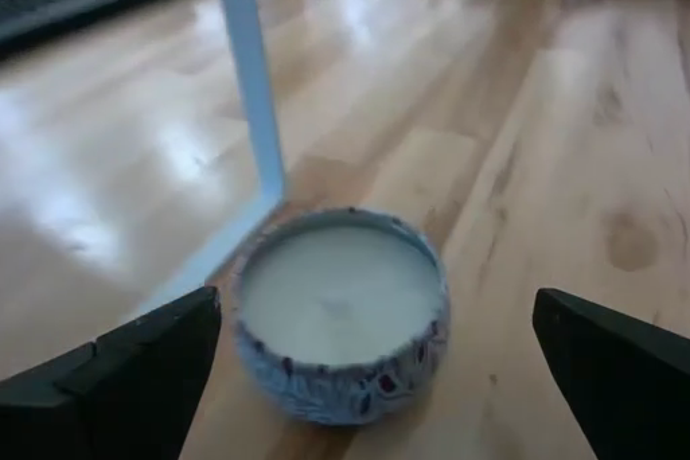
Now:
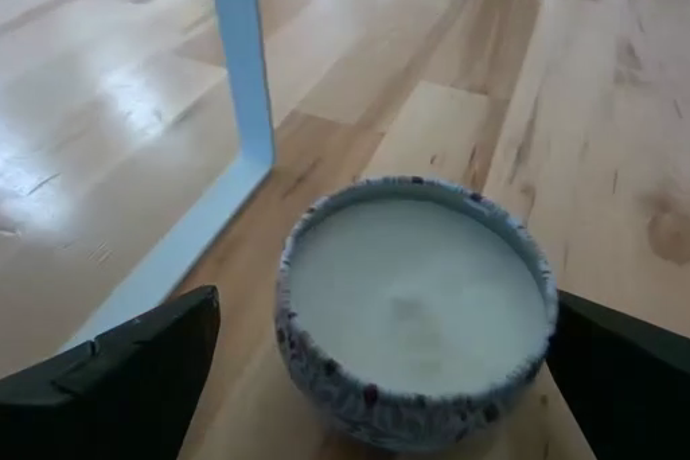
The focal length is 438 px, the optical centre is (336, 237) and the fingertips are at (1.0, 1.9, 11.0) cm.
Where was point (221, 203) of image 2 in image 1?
[239, 228]
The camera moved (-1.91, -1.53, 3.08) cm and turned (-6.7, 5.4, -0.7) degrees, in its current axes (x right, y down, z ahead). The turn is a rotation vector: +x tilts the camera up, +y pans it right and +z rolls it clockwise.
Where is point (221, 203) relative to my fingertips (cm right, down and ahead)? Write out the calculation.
In image 1: (239, 228)
Lens distortion: small
Without the rotation = (239, 228) rotated by (6.7, -5.4, 0.7) degrees = (194, 174)
Disparity in y = 174 - 203 = -29 px
Pixels from centre = 174 - 237 = -63 px
Depth = (focal length * move down - pixels from centre * move ahead) / disparity = (438 * (-1.53) - (-63) * 3.08) / (-29) = (-670.14 - (-194.04)) / (-29) = -476.1 / (-29) = 16.4 cm
Right of the camera = (x - centre x) * depth / focal length = (221 - 336) * 16.4 / 438 = -4.3 cm
Down from the camera = (y - centre y) * depth / focal length = (203 - 237) * 16.4 / 438 = -1.3 cm
From the fingertips = (right, down, depth) - fingertips = (-4.3, -1.3, 16.4) - (1.0, 1.9, 11.0) = (-5.3, -3.2, 5.4) cm
Would closing now pinch that exact spot? no
